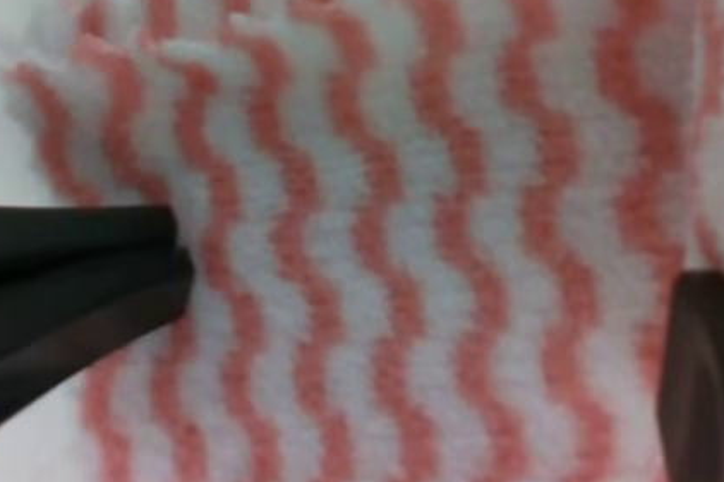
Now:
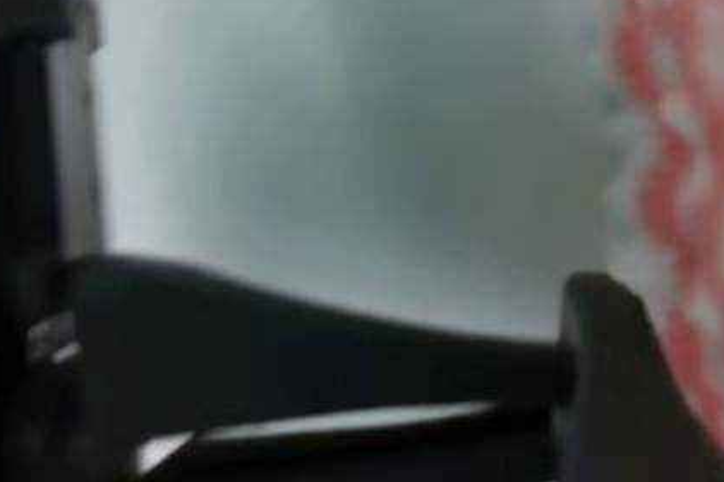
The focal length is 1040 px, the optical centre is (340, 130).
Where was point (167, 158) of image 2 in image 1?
out of view
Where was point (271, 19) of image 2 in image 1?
out of view
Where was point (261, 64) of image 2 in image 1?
out of view
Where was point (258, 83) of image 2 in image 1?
out of view
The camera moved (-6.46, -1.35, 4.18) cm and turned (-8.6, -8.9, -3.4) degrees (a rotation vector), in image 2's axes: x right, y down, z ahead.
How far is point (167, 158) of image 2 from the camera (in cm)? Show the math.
In image 1: out of view, so can't triangulate
Depth by eye ≈ 20.7 cm
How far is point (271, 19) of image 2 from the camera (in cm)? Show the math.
In image 1: out of view, so can't triangulate
Depth by eye ≈ 18.8 cm
